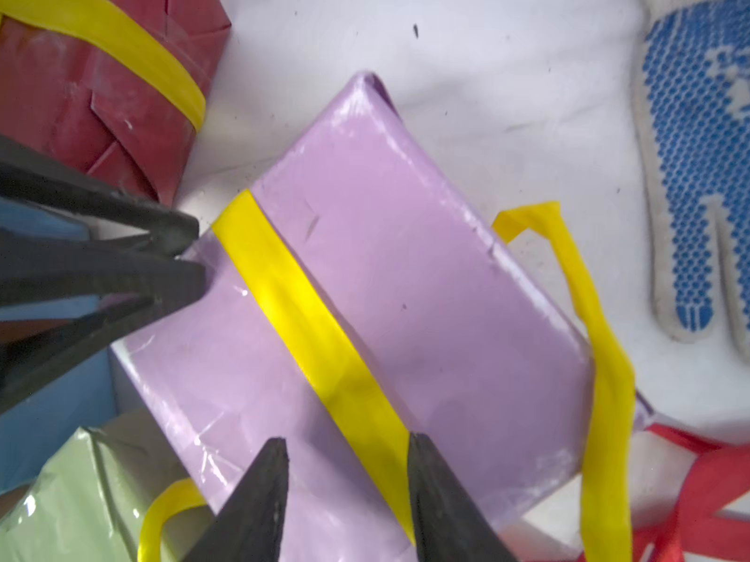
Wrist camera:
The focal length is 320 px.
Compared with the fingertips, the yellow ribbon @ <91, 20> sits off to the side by 4.2in left.
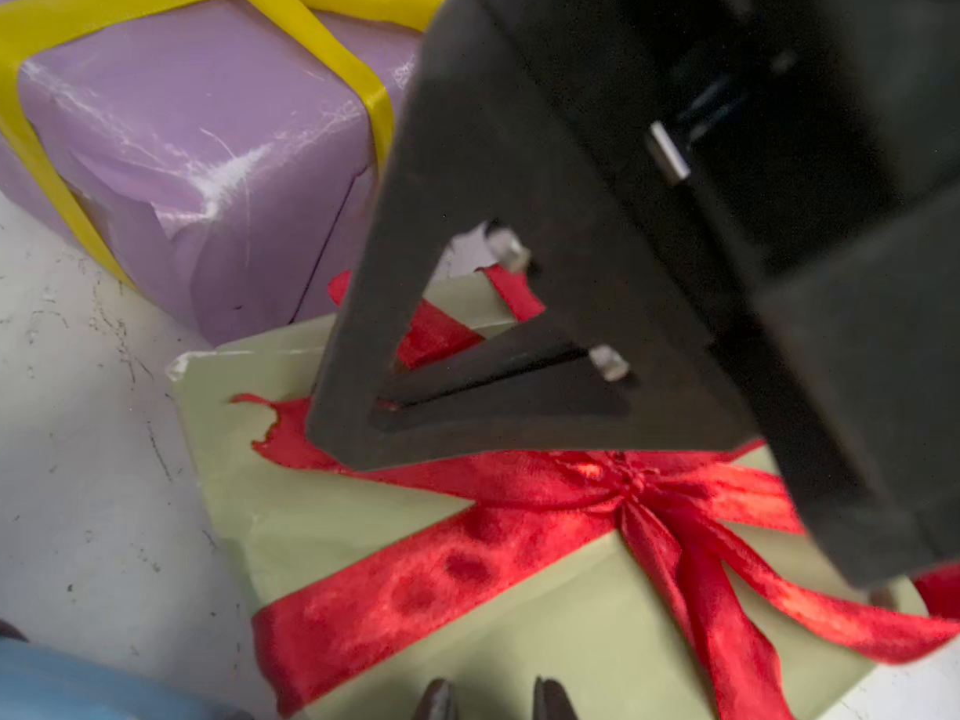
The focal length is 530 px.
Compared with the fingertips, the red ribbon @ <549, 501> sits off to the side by 0.4in right.
